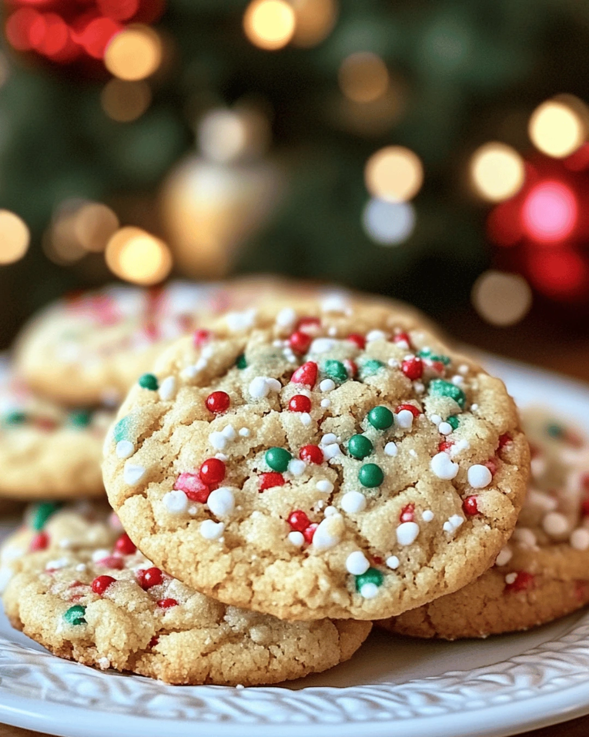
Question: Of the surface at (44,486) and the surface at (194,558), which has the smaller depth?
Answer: surface at (194,558)

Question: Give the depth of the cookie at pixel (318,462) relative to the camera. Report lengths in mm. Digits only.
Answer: 231

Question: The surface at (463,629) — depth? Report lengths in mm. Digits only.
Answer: 236

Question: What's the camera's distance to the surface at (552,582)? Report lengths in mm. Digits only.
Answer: 241

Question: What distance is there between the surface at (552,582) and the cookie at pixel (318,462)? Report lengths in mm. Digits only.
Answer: 53

